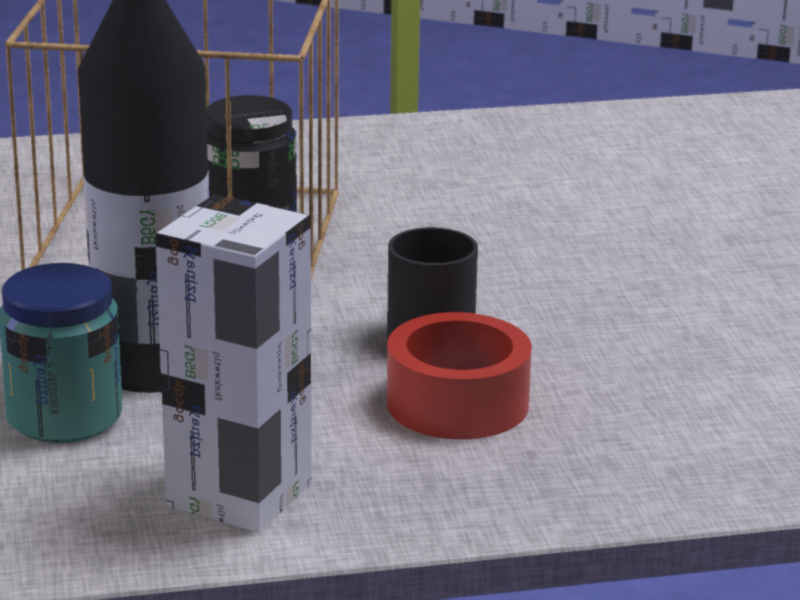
What's the distance from my viewpoint to the jar at <60, 352>? Reply in plain English.
Maybe 1.48 m.
dist the box at <235, 360> to the surface at <215, 162>? Reply in plain English.
roughly 0.37 m
Measure the mug at <430, 274> to the jar at <60, 352>, straight line. Reply in plain English.
~0.29 m
Tell me how far into the scene the mug at <430, 274> sits, measured from the camera. Reply in plain English.
Somewhere near 1.60 m.
how far away is the box at <235, 360> from the camera in this shot
Reply in plain English.
About 1.37 m from the camera.
The surface at <373, 171> vs the surface at <235, 329>, which is nearer the lens? Reply in plain English.
That's the surface at <235, 329>.
Which is farther from the spot the photo was taken from, the surface at <386, 556> or the surface at <219, 115>? Reply in plain English.
The surface at <219, 115> is further.
